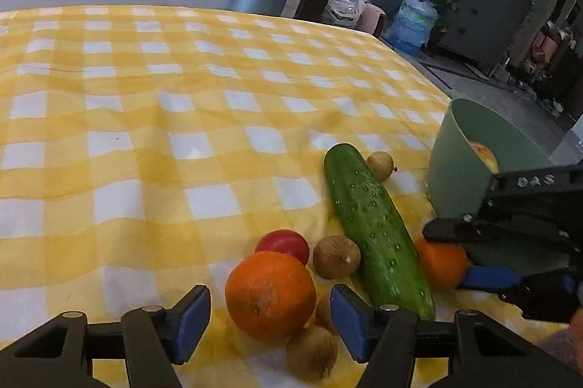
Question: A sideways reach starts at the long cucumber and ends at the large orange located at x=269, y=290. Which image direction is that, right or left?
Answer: Left

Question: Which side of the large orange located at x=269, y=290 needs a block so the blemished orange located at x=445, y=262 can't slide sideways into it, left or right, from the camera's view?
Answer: Right

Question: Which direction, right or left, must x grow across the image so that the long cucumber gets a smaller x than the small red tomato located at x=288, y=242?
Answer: Left

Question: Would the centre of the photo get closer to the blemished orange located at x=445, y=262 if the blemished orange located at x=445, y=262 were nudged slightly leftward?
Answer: Yes

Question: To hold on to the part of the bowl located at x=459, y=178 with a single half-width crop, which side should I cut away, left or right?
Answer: Left

